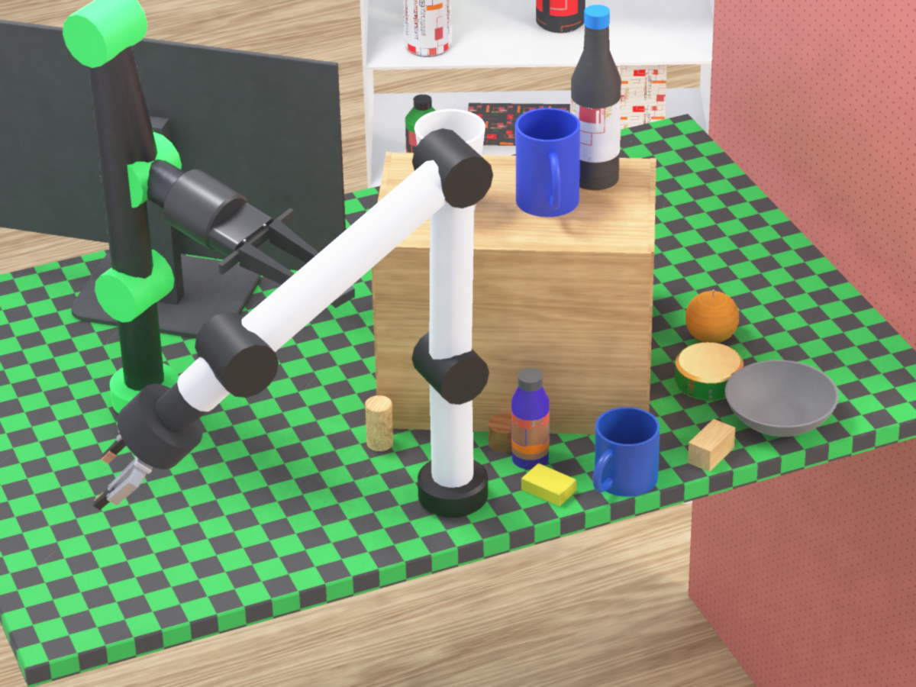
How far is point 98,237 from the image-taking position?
3.611 metres

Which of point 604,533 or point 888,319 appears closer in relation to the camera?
point 888,319

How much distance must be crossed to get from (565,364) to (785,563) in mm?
972

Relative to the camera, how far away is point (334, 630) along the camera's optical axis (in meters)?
4.518

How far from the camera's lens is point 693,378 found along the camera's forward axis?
341.7 centimetres

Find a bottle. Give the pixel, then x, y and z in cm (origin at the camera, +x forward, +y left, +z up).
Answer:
(597,103), at (326.2, -16.6, 28.6)

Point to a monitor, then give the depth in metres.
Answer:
(213, 130), 3.460 metres

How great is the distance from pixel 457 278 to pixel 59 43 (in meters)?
0.697

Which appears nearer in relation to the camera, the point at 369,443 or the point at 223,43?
the point at 369,443

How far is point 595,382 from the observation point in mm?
3333

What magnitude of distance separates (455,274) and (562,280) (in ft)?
0.722

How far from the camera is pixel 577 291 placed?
325.8 centimetres

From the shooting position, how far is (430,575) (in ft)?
15.179

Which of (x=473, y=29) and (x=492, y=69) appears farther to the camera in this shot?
(x=492, y=69)

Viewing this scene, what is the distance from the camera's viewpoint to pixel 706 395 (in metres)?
3.423

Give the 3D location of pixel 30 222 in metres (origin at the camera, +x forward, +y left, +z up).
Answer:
(3.628, 0.567, 0.160)

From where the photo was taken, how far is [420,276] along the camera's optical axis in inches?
128.36

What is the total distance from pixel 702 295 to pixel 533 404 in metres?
0.356

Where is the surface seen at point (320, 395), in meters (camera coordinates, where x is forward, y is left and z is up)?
(3.454, 0.174, -0.066)
